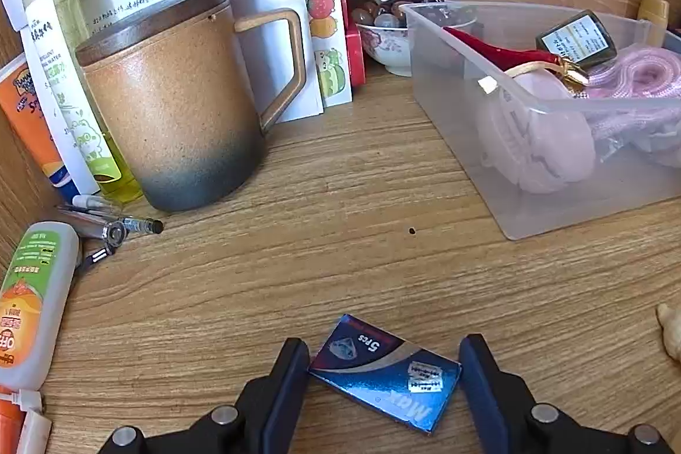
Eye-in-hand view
Okay, and how long is the blue razor-blade pack @ column 364, row 361? In inches, please.
Answer:
1.9 in
